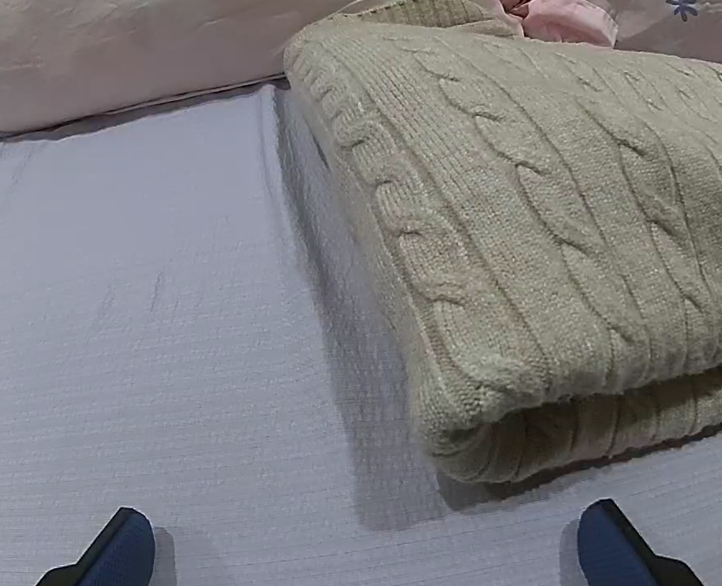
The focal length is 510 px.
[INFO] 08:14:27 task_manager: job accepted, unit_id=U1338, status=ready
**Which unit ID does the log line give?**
The log line gives the unit ID as U1338.

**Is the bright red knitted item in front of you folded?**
The knitted item is folded, but it is beige rather than bright red.

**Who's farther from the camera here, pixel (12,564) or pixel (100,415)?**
Pixel (100,415)

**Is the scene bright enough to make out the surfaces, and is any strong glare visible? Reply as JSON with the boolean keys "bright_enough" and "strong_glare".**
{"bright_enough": true, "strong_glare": false}

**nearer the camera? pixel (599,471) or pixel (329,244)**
Pixel (599,471)

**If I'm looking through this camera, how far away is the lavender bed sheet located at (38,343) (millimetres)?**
145 millimetres

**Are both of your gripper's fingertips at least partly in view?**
Yes, both are.

